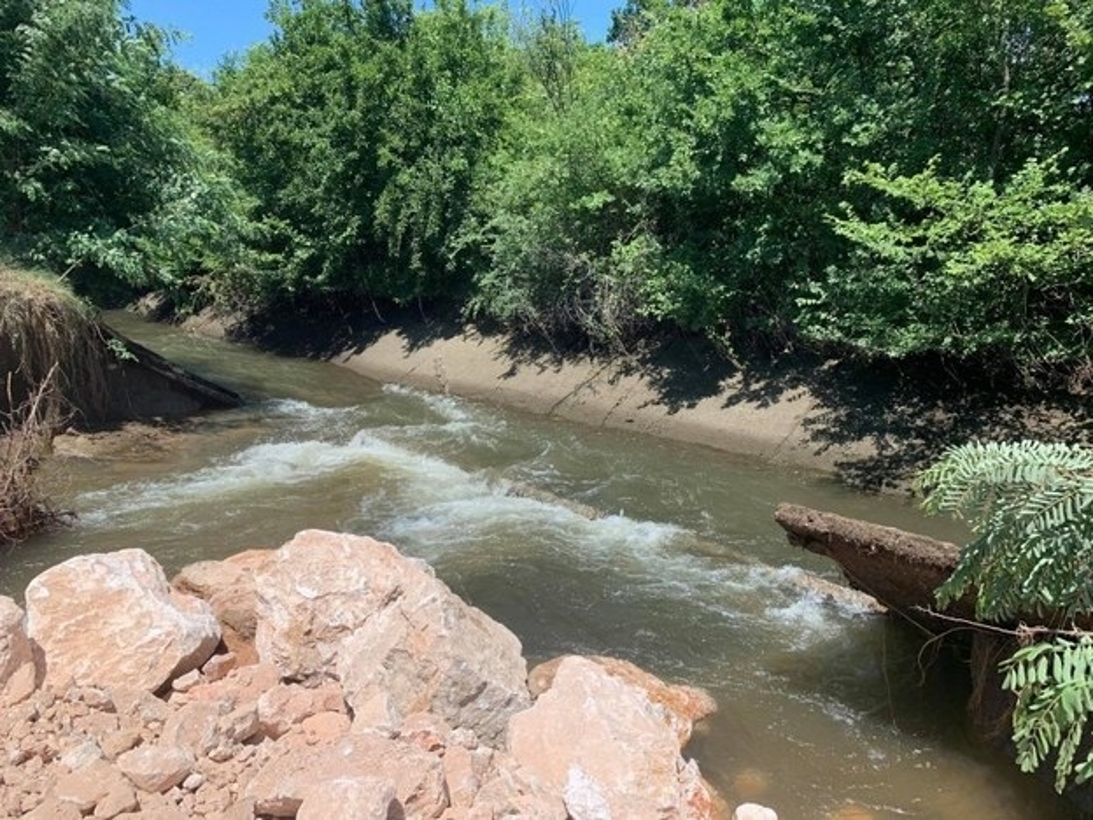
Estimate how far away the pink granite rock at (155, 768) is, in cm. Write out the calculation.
Edges: (116, 764), (194, 764)
Physical span ≈ 32.5 cm
Span in the image = 194 − 116 = 78 px
Focal length ≈ 890 px
Depth = focal length × physical span ÷ span in the image = 890 × 32.5 ÷ 78 = 370.8 cm
